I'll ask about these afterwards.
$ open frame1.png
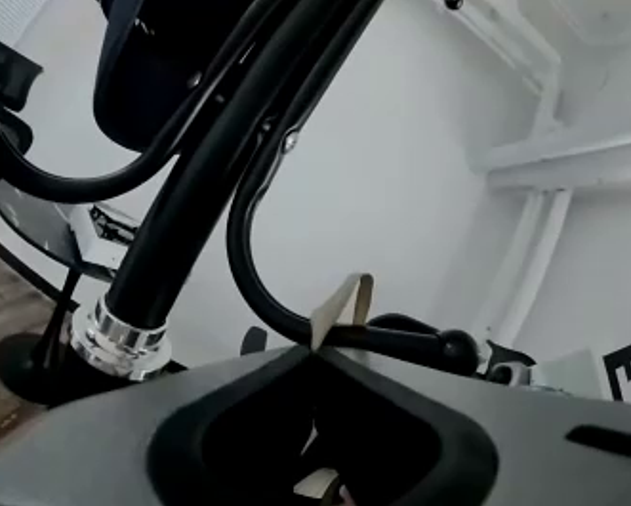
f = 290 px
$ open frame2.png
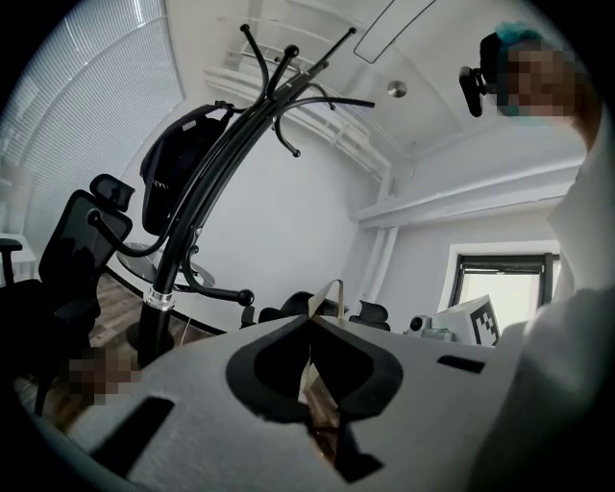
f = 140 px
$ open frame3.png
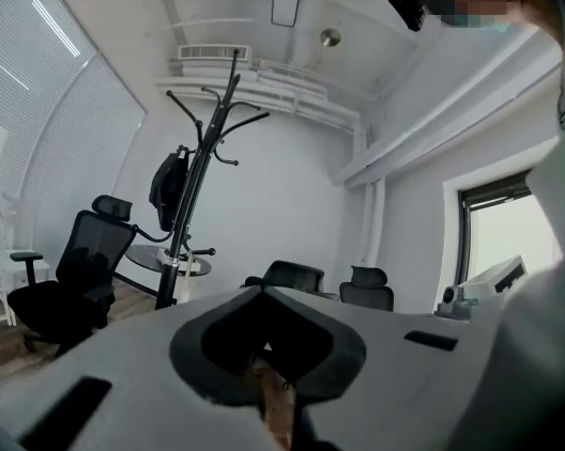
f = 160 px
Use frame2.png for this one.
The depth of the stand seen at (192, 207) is 6.9 in.
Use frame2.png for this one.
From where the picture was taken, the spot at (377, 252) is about 65.9 in away.
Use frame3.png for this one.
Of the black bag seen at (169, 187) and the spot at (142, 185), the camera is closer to the black bag seen at (169, 187).
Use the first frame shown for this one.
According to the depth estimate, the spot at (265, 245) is 59.7 in from the camera.
